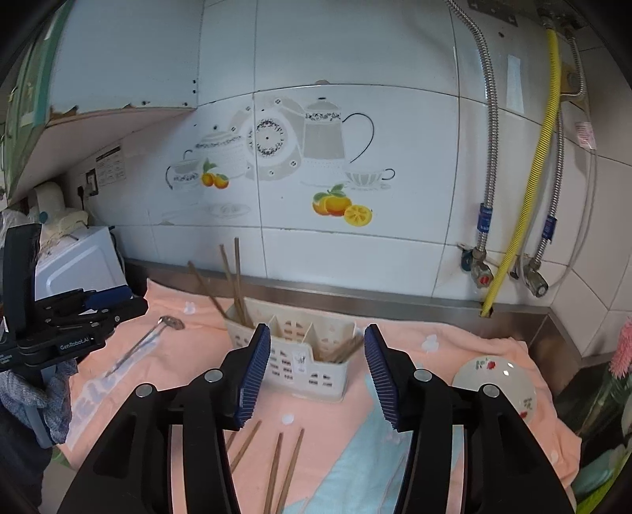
How far is the surface at (426, 167) from me, looking through this camera? (in inches) Tell me briefly.
About 13 inches.
How far is the surface at (283, 388) from me, looking through this camera? (in inches) Tell me briefly.
About 15 inches.
How far is the surface at (281, 200) from me, looking through this camera? (in inches) Tell me briefly.
About 16 inches.
How far is the surface at (418, 276) from me, looking through this camera? (in inches) Tell me briefly.
About 16 inches.
